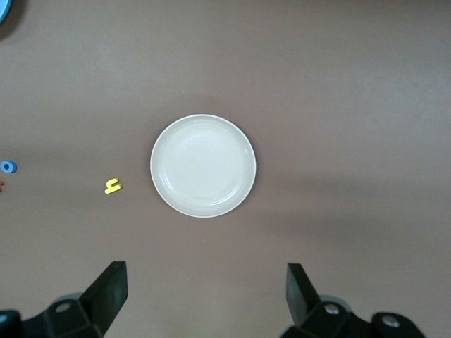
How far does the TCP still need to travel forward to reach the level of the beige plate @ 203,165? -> 37.4 cm
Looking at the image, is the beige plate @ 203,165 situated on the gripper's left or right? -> left
